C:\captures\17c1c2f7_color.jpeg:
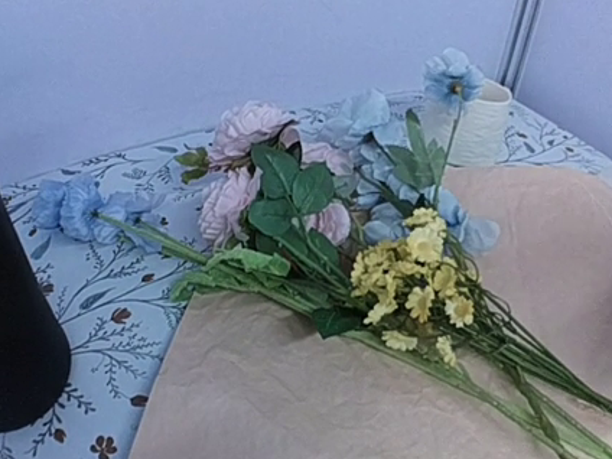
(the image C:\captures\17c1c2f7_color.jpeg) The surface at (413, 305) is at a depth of 30 cm.
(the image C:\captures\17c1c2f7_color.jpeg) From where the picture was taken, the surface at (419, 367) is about 32 cm away.
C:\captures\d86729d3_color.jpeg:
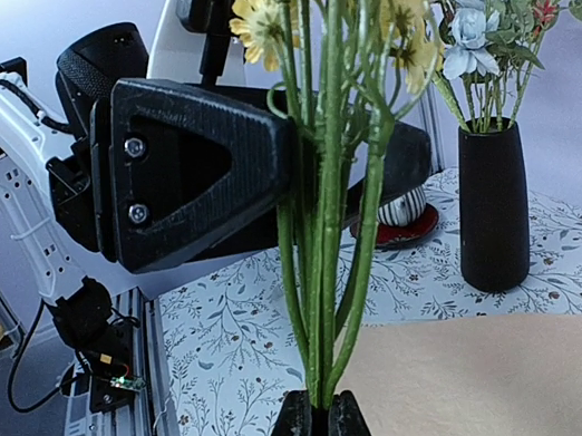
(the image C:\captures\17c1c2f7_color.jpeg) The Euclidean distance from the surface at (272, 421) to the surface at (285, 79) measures 42 cm.
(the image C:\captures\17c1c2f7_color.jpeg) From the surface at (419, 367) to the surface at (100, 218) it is 27 cm.
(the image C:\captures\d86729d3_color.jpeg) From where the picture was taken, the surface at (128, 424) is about 40 cm away.
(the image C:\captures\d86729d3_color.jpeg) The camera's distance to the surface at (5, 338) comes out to 63 cm.
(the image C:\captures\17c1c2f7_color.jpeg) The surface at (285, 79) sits 58 cm from the camera.
